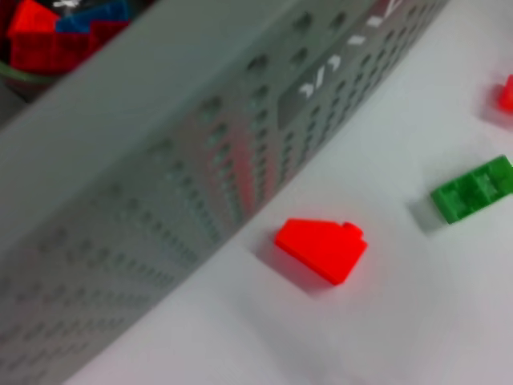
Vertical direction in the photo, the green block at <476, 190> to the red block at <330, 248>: down.
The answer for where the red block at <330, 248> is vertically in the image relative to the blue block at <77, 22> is down.
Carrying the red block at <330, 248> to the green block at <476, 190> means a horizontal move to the right in the frame.
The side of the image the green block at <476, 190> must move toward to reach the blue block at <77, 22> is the left.
